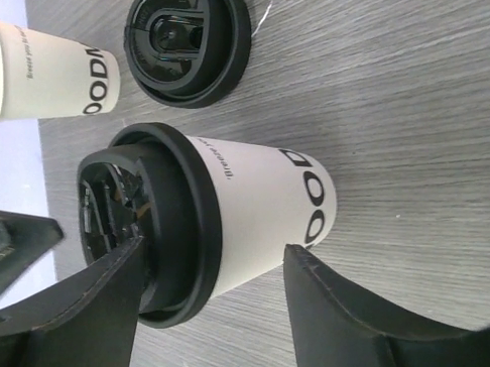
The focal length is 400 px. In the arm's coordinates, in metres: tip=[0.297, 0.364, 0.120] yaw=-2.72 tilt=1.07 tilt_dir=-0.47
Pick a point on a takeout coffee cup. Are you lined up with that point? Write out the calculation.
Takeout coffee cup: pixel (217, 208)
Going straight down, the gripper lands at: (212, 255)
Error right in the picture ≈ 0.003 m
Error up in the picture ≈ 0.018 m
Picture right, in the arm's axes = (cos(yaw), sin(yaw)) = (cos(-2.72), sin(-2.72)) = (-0.912, -0.409)
Picture up, in the arm's axes = (-sin(yaw), cos(yaw)) = (0.409, -0.912)
Move = error right × picture right + error up × picture up = 0.003 × (-0.912, -0.409) + 0.018 × (0.409, -0.912) = (0.005, -0.018) m
Goal = tip + move = (0.297, 0.364) + (0.005, -0.018) = (0.302, 0.346) m
Length of the move = √(0.005² + (-0.018)²) = 0.019 m
Lined up (within 0.02 m)? 0.019 < 0.02, so yes
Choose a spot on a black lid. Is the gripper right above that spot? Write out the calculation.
Black lid: pixel (189, 34)
Going straight down, the gripper lands at: (212, 255)
Error right in the picture ≈ -0.097 m
Error up in the picture ≈ 0.115 m
Picture right, in the arm's axes = (cos(yaw), sin(yaw)) = (cos(-2.72), sin(-2.72)) = (-0.912, -0.409)
Picture up, in the arm's axes = (-sin(yaw), cos(yaw)) = (0.409, -0.912)
Move = error right × picture right + error up × picture up = -0.097 × (-0.912, -0.409) + 0.115 × (0.409, -0.912) = (0.135, -0.065) m
Goal = tip + move = (0.297, 0.364) + (0.135, -0.065) = (0.432, 0.299) m
Length of the move = √(0.135² + (-0.065)²) = 0.150 m
Lined up (within 0.02 m)? 0.150 ≥ 0.02, so no
